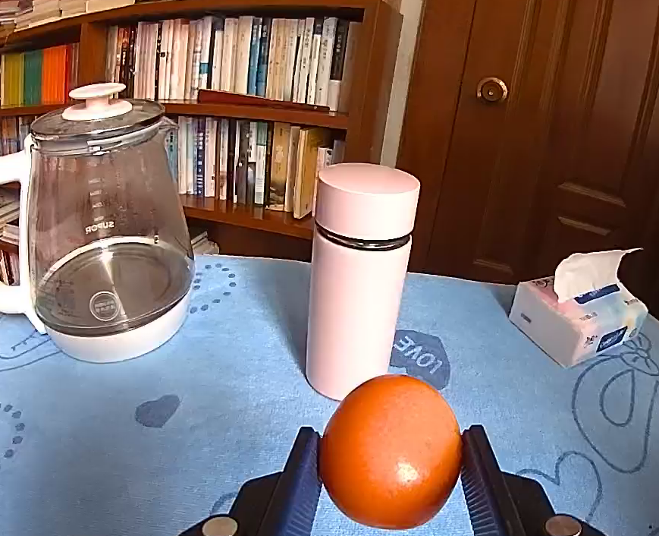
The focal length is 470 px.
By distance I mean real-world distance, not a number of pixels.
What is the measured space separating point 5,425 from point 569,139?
3.841 ft

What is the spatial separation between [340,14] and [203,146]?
47.4 cm

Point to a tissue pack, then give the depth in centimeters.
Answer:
(582, 313), 38.1 centimeters

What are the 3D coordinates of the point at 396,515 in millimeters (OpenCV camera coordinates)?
(15, 58, 98)

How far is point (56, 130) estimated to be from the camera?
27.7 cm

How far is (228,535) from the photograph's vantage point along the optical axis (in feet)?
0.233

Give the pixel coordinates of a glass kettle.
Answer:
(108, 229)

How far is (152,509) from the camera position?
0.757 feet

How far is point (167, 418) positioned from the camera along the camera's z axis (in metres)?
0.295

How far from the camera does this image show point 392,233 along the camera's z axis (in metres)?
0.274

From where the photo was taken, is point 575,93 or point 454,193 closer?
point 575,93

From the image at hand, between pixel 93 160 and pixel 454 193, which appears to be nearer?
pixel 93 160

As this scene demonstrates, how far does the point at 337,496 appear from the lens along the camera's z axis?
0.103m

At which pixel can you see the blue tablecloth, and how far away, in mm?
(93, 465), 250 mm

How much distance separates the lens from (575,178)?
102.4 cm

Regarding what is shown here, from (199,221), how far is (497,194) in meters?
0.796

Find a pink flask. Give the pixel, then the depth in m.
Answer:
[362, 275], 0.285 m

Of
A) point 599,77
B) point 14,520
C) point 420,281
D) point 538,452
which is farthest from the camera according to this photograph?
point 599,77

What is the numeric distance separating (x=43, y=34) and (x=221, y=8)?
2.157 feet

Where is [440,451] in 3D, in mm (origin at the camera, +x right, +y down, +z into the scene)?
(26, 43, 102)

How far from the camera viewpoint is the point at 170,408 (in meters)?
0.304
